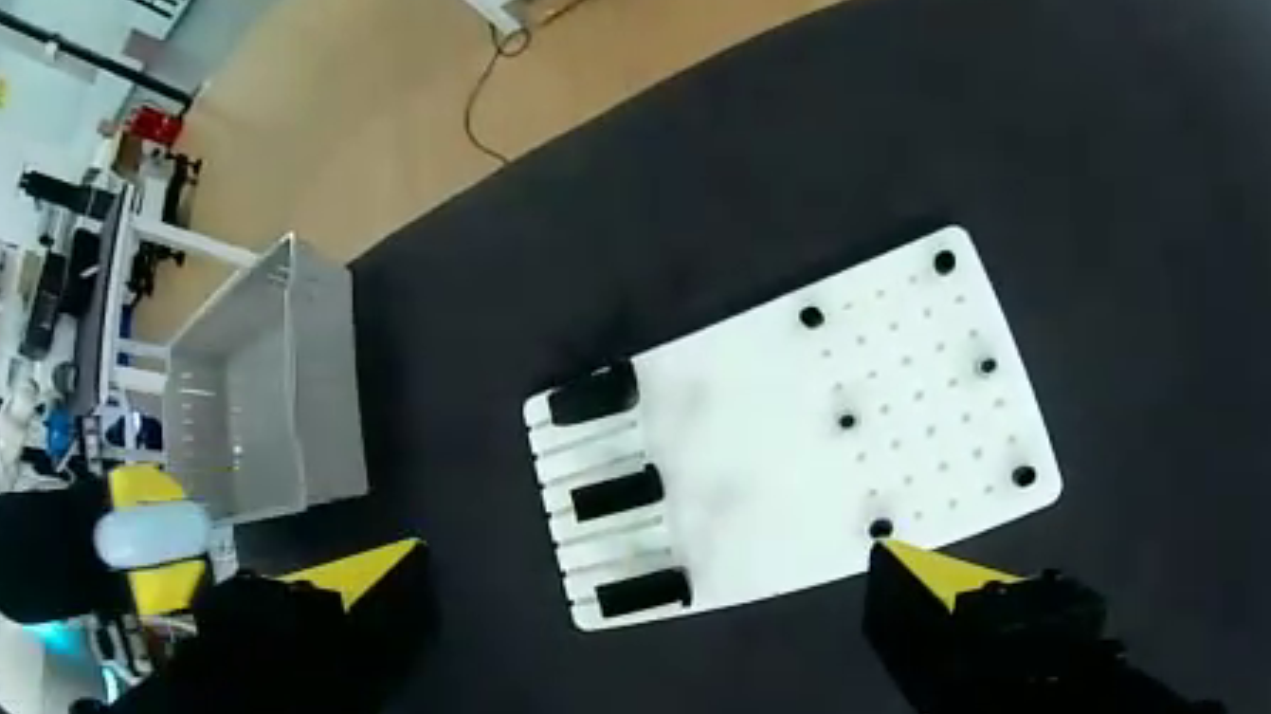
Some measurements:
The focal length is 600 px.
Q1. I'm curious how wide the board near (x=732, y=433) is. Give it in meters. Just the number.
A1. 0.158

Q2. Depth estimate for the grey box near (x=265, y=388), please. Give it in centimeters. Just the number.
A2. 56.9

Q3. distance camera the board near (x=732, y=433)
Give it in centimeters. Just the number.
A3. 33.4

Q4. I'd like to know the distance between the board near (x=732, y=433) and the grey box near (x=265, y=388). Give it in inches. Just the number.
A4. 21.4

